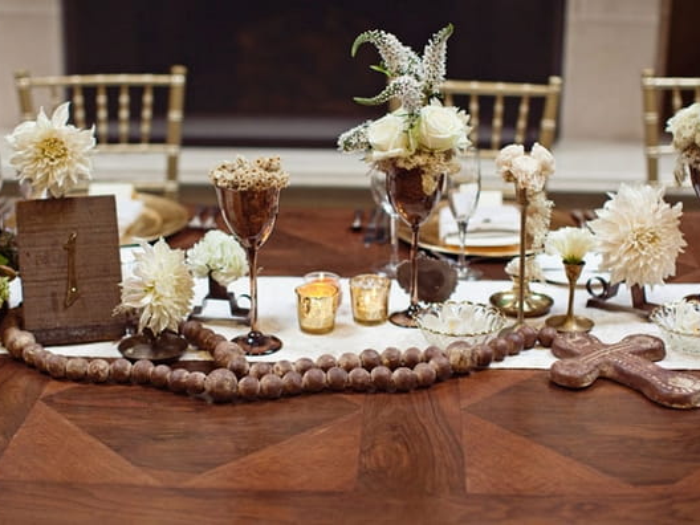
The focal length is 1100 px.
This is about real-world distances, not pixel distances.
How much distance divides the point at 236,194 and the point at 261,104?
3.49m

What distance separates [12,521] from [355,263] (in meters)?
0.99

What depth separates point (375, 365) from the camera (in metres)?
1.50

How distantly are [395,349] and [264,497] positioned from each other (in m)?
0.41

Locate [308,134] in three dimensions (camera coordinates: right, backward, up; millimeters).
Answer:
(-180, -4768, 552)

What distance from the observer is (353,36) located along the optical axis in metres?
4.85

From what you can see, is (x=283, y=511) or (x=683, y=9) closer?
(x=283, y=511)

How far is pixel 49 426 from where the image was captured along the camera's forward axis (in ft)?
4.44

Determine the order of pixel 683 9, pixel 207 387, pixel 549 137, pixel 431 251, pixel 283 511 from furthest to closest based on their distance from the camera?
pixel 683 9
pixel 549 137
pixel 431 251
pixel 207 387
pixel 283 511

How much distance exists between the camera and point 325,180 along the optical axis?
4491mm

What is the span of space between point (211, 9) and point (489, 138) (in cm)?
135

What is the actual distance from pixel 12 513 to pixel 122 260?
841mm

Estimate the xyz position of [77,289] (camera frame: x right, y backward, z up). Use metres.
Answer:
(-0.40, -1.62, -0.04)

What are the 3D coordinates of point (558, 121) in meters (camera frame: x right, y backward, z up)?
(0.89, -4.70, 0.60)

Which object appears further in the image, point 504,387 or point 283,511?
point 504,387

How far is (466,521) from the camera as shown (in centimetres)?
113

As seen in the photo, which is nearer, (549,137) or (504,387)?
(504,387)

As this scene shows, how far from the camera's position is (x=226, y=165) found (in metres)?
1.55

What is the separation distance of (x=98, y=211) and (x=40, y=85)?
52.5 inches

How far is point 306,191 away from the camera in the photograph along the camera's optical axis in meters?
4.49

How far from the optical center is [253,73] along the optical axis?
4.91m

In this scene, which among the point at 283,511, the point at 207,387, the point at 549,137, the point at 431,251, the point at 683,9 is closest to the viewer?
the point at 283,511

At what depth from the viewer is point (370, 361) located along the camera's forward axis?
150 centimetres
